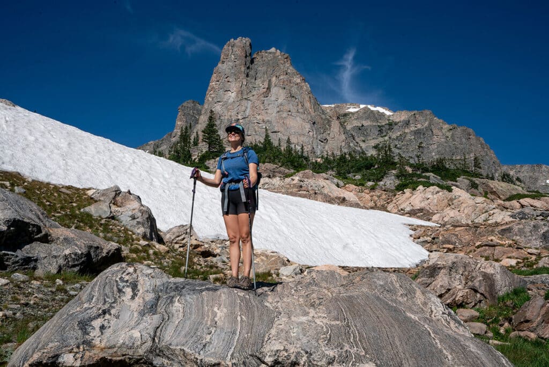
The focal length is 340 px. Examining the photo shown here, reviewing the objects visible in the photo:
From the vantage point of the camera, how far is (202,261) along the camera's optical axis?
14.0m

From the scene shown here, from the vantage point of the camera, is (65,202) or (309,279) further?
(65,202)

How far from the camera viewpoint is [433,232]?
94.2 feet

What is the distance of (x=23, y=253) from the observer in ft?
27.3

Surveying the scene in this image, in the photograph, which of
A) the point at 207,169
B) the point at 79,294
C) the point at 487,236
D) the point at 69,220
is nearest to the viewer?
the point at 79,294

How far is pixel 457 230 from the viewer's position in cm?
2700

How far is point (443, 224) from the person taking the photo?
1304 inches

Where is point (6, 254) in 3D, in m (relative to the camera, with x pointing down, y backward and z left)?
(1.69, -7.98, 6.39)

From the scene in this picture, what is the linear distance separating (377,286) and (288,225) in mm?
18718

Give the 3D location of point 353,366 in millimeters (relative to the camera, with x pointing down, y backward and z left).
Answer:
(2047, -3758, -887)

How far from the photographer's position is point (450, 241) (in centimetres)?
2625

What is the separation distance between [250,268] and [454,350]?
11.4 feet

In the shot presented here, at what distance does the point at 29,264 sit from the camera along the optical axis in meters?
8.29

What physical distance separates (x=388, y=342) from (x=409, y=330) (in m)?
0.42

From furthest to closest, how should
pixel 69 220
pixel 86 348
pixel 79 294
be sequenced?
pixel 69 220, pixel 79 294, pixel 86 348

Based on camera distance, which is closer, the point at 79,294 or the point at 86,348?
the point at 86,348

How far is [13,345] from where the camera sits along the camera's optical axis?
4984mm

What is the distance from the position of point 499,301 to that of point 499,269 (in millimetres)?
1228

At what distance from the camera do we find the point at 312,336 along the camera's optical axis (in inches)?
163

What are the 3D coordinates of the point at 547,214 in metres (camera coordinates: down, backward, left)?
(2.94, -31.38, -25.53)

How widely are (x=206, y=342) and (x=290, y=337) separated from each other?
3.36ft

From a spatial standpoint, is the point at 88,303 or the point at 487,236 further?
the point at 487,236

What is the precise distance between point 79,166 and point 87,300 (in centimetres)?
1905
